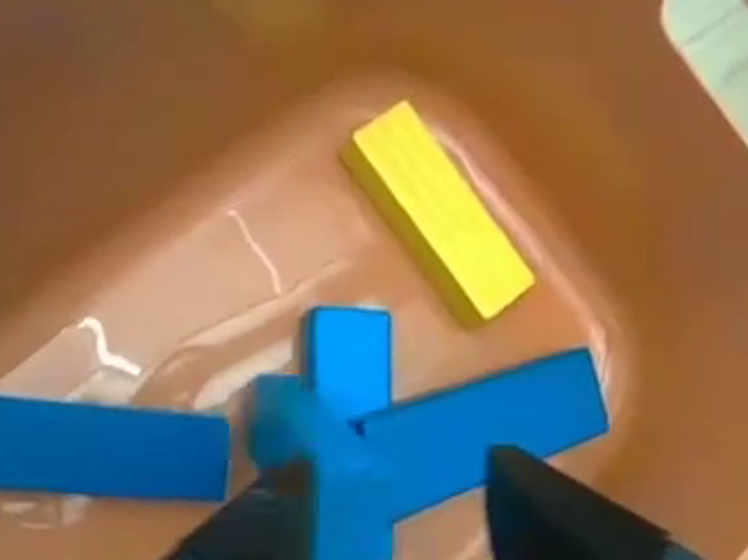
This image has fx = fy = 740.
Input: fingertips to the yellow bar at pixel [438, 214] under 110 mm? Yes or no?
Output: no
